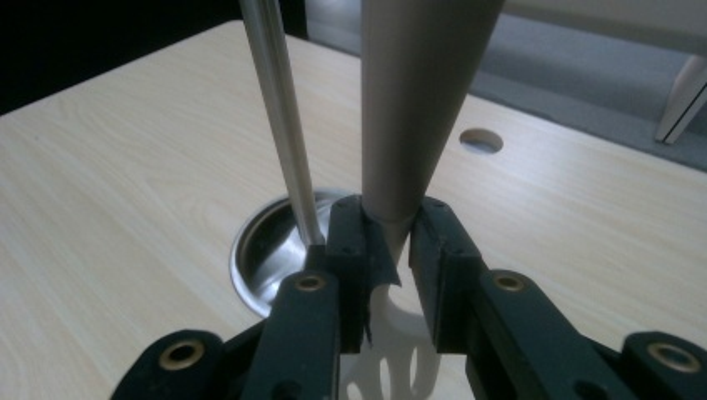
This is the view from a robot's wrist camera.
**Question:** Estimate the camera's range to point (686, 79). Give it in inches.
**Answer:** That's 47.1 inches.

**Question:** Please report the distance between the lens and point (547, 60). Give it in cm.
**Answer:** It's about 149.2 centimeters away.

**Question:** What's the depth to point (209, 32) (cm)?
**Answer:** Approximately 63.1 centimeters.

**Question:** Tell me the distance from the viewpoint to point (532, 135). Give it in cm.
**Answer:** Approximately 41.1 centimeters.

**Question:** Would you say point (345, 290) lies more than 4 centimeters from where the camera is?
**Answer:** Yep

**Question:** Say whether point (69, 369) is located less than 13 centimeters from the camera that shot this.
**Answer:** Nope

